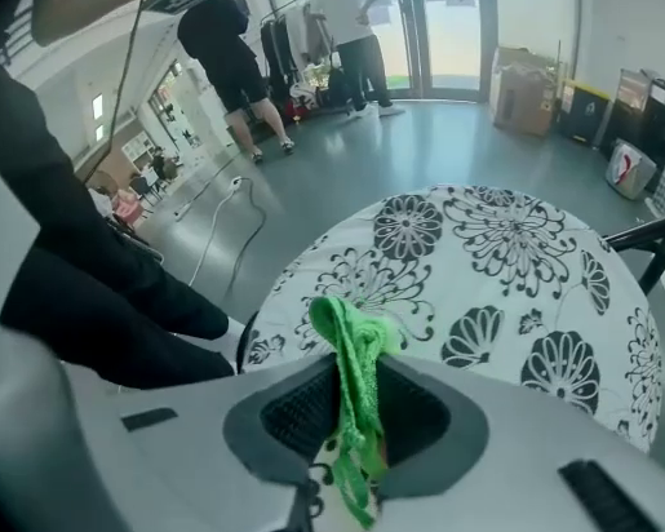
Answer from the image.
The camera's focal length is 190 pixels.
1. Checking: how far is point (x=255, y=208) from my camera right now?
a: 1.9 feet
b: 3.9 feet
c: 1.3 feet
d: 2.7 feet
b
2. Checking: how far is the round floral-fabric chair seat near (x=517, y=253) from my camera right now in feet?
0.5 feet
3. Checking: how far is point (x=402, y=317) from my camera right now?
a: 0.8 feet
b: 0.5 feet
b
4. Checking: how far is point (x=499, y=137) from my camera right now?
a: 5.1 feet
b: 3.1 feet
b
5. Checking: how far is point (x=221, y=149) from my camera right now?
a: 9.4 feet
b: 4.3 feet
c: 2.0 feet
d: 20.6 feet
a
